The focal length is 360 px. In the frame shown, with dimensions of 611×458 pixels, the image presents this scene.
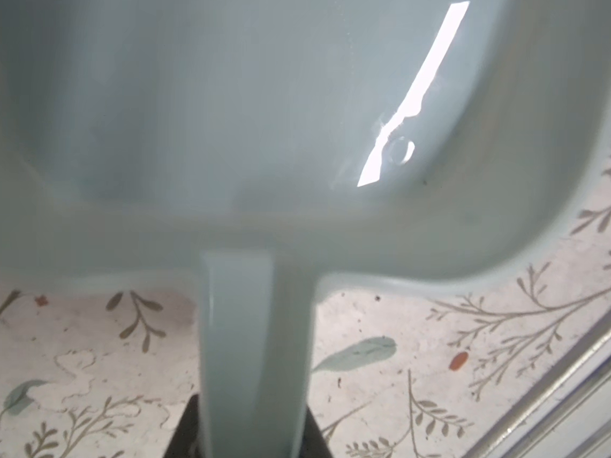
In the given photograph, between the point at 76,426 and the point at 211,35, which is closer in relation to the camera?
the point at 211,35

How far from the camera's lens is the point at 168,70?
73 mm

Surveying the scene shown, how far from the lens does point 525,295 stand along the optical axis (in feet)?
0.428

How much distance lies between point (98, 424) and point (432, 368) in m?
0.120

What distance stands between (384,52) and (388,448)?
143 millimetres

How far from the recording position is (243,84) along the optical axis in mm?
77

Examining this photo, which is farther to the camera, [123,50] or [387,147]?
[387,147]

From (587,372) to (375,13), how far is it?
148 millimetres

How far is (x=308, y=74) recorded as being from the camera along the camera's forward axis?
80mm

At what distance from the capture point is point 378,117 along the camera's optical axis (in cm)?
8.8

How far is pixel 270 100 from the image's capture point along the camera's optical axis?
80 mm

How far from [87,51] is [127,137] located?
18 millimetres

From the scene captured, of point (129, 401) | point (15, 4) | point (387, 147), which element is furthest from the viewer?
point (129, 401)

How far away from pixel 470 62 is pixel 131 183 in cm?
8.4

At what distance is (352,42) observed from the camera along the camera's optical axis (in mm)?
80

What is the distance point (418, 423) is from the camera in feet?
0.505

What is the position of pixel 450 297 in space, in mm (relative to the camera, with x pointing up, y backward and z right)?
(-20, -125, 44)

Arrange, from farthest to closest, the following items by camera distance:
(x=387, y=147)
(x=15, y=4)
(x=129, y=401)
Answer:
(x=129, y=401) > (x=387, y=147) > (x=15, y=4)

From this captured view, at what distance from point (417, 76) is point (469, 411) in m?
0.127

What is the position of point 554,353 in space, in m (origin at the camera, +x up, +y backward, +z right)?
(-0.041, -0.148, 0.087)

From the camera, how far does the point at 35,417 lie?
114mm

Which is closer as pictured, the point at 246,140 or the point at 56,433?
the point at 246,140

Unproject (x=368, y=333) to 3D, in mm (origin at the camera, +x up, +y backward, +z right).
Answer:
(-32, -126, 19)
